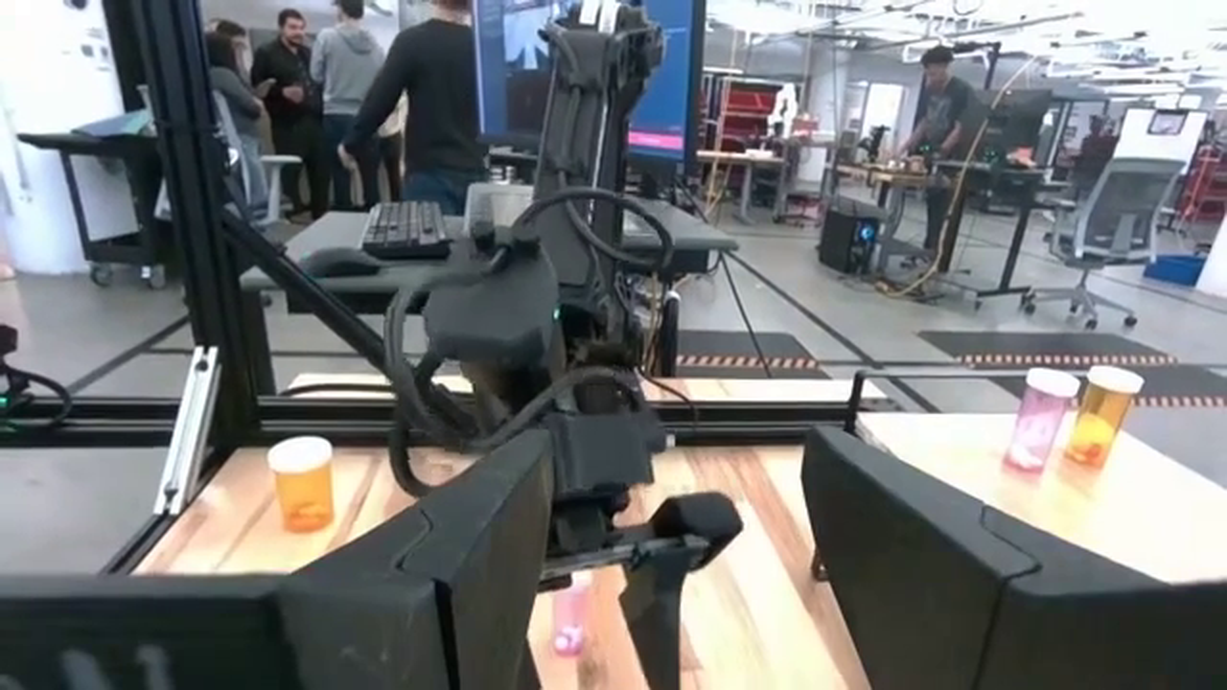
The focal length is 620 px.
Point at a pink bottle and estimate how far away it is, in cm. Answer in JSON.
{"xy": [1040, 416], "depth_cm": 37.5}
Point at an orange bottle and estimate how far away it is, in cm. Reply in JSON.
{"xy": [1099, 414], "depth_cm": 39.8}
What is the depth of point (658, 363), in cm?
145.2
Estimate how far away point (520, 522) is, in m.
0.083
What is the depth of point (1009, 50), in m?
4.278
